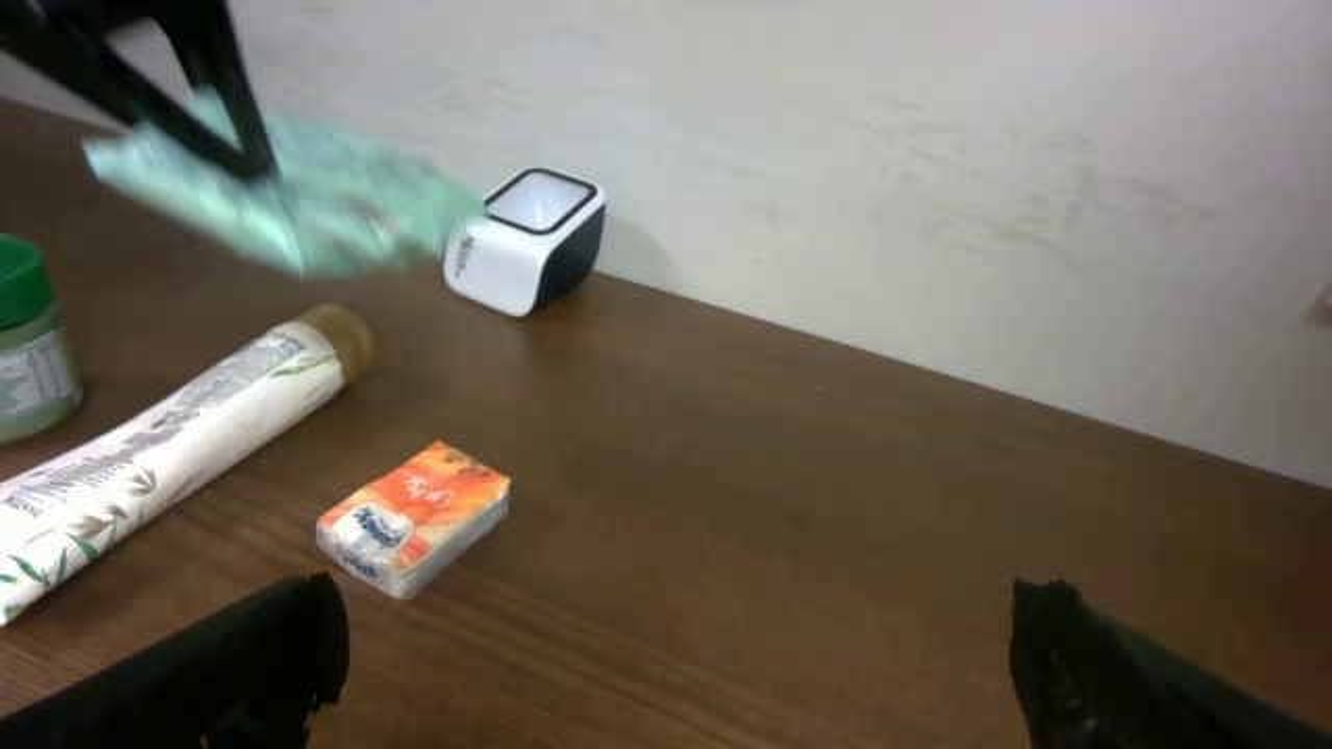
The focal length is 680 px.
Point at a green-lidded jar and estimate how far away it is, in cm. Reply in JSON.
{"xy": [38, 377], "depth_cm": 31.9}
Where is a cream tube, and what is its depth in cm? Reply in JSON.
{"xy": [94, 492], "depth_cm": 27.3}
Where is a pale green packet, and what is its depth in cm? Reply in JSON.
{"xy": [359, 209], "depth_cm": 24.9}
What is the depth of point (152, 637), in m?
0.25
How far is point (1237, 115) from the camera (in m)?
0.46
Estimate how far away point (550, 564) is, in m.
0.32
